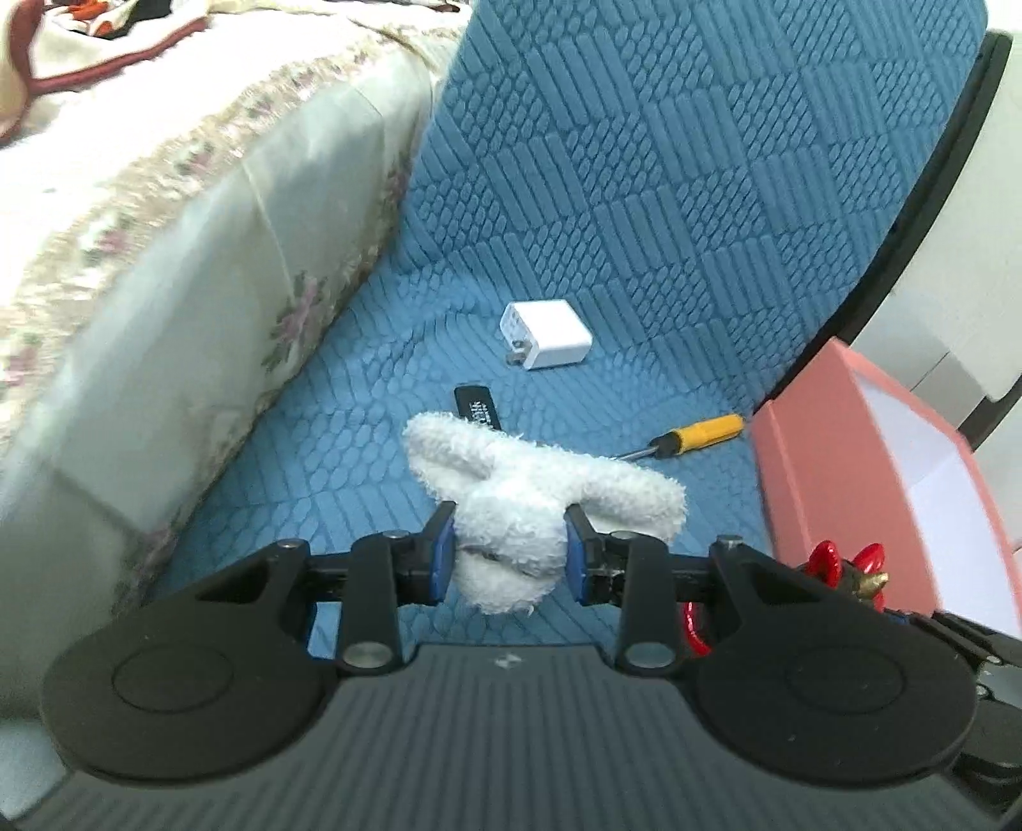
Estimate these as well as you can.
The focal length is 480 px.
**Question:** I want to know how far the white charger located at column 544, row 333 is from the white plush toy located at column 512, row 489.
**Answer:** 21.8 cm

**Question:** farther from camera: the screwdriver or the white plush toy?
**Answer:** the screwdriver

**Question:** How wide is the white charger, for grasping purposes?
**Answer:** 6.5 cm

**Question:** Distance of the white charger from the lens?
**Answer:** 34.8 cm

